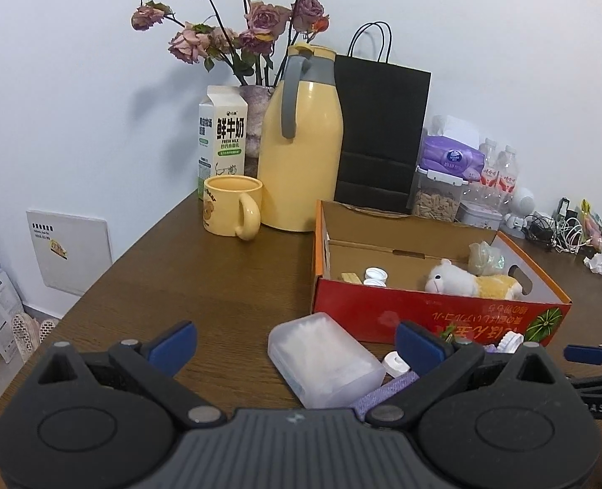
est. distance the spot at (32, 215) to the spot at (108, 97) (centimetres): 56.2
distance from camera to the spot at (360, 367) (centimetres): 21.8
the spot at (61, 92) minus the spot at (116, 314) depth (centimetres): 36.3
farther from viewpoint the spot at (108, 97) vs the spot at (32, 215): spot at (32, 215)
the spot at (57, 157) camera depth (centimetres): 74.2
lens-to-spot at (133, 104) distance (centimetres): 68.0
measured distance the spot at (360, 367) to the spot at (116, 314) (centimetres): 25.4
